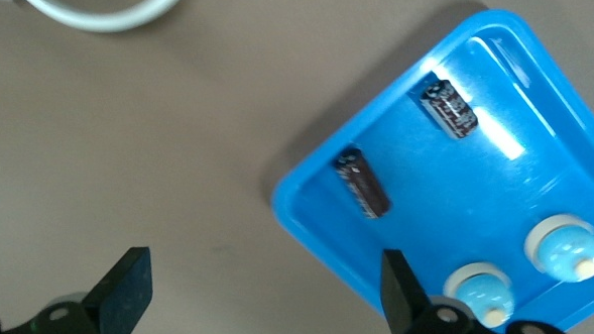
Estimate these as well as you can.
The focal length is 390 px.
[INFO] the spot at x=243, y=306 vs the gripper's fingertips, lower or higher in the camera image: lower
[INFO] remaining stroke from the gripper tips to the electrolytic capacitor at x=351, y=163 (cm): 17
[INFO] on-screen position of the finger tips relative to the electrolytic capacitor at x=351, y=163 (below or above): below
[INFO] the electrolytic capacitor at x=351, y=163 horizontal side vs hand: right
